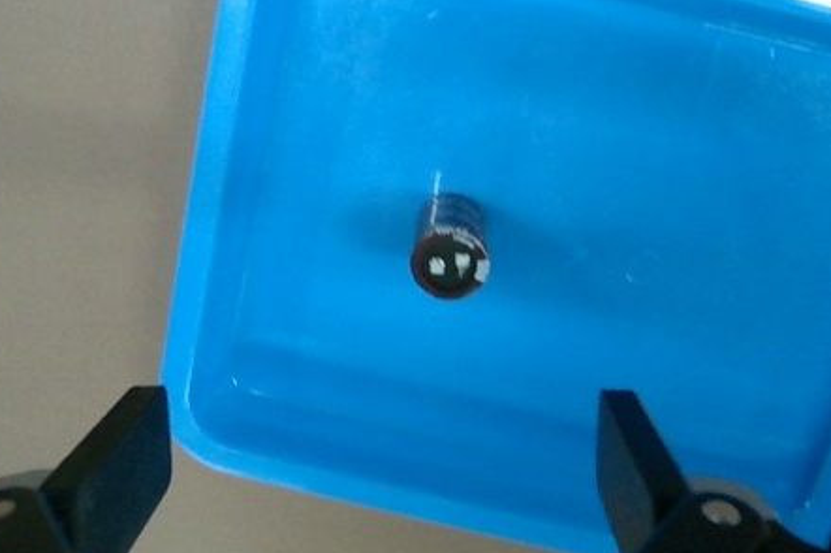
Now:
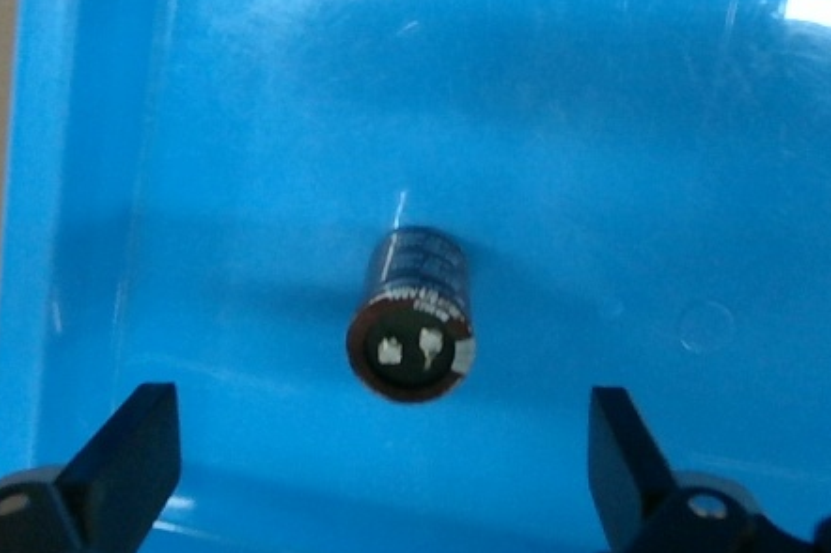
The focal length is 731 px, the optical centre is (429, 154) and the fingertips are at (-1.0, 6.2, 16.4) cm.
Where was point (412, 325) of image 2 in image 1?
[451, 250]
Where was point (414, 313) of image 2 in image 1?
[453, 242]
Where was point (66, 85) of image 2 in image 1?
[237, 91]
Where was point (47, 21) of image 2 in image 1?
[229, 52]
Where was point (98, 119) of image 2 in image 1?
[252, 114]
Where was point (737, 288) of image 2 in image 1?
[666, 242]
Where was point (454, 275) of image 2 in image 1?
[476, 222]
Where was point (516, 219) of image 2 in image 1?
[517, 190]
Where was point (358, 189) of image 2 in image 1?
[411, 167]
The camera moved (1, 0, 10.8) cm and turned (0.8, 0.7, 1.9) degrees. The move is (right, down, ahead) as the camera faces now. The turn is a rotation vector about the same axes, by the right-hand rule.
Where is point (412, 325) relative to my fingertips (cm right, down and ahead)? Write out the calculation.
Same point in image 1: (451, 250)
Lens distortion: small
Corrected for the turn = (451, 250) rotated by (-0.8, -0.7, -1.9) degrees = (445, 260)
Disparity in y = 260 − 325 = -65 px
Pixels from centre = 260 − 154 = 106 px
Depth = (focal length × move down − pixels from centre × move ahead) ÷ disparity = (731 × 0 − 106 × 10.8) ÷ (-65) = (0 − 1144.8) ÷ (-65) = -1144.8 ÷ (-65) = 17.6 cm
Right of the camera = (x − centre x) × depth ÷ focal length = (412 − 429) × 17.6 ÷ 731 = -0.4 cm
Down from the camera = (y − centre y) × depth ÷ focal length = (325 − 154) × 17.6 ÷ 731 = 4.1 cm
From the fingertips = (right, down, depth) − fingertips = (-0.4, 4.1, 17.6) − (-1.0, 6.2, 16.4) = (0.6, -2.1, 1.2) cm
Between the fingers? no
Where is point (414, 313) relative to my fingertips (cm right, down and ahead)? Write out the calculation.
Same point in image 1: (453, 242)
Lens distortion: small
Corrected for the turn = (453, 242) rotated by (-0.8, -0.7, -1.9) degrees = (447, 252)
Disparity in y = 252 − 313 = -61 px
Pixels from centre = 252 − 154 = 98 px
Depth = (focal length × move down − pixels from centre × move ahead) ÷ disparity = (731 × 0 − 98 × 10.8) ÷ (-61) = (0 − 1058.4) ÷ (-61) = -1058.4 ÷ (-61) = 17.4 cm
Right of the camera = (x − centre x) × depth ÷ focal length = (414 − 429) × 17.4 ÷ 731 = -0.4 cm
Down from the camera = (y − centre y) × depth ÷ focal length = (313 − 154) × 17.4 ÷ 731 = 3.8 cm
From the fingertips = (right, down, depth) − fingertips = (-0.4, 3.8, 17.4) − (-1.0, 6.2, 16.4) = (0.6, -2.4, 1.0) cm
Between the fingers? no
